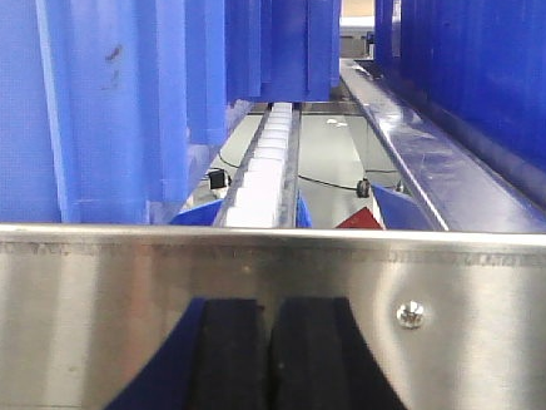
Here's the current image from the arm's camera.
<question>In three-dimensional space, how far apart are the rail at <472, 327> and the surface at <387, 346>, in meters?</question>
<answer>0.029 meters.</answer>
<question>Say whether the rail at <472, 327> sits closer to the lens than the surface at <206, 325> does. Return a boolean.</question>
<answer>False</answer>
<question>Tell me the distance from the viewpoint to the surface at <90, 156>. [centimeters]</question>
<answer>20.5 centimeters.</answer>
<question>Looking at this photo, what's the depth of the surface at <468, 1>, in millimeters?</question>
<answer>467 millimeters.</answer>
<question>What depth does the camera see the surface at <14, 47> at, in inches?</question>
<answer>7.9 inches.</answer>
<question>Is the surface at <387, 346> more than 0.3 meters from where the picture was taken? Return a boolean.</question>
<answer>False</answer>
